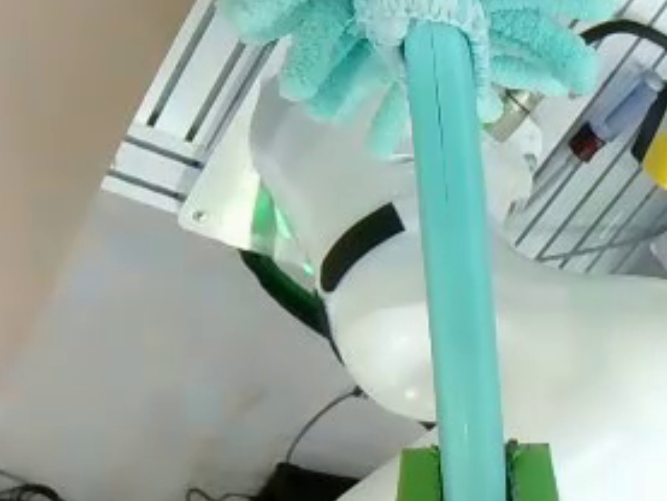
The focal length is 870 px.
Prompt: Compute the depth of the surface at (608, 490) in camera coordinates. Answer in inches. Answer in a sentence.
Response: From the lens, the surface at (608, 490) is about 12.1 in away.

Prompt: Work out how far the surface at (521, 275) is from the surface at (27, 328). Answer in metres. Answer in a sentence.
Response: The straight-line distance between the surface at (521, 275) and the surface at (27, 328) is 0.290 m.

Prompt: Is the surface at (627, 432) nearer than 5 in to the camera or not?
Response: no

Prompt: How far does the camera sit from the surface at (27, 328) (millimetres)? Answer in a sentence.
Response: Seen from the camera, the surface at (27, 328) lies at a depth of 498 mm.

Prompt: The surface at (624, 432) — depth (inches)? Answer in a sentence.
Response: The camera sees the surface at (624, 432) at a depth of 12.2 in.

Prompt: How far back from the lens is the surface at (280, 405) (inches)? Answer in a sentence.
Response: The camera is separated from the surface at (280, 405) by 71.7 in.

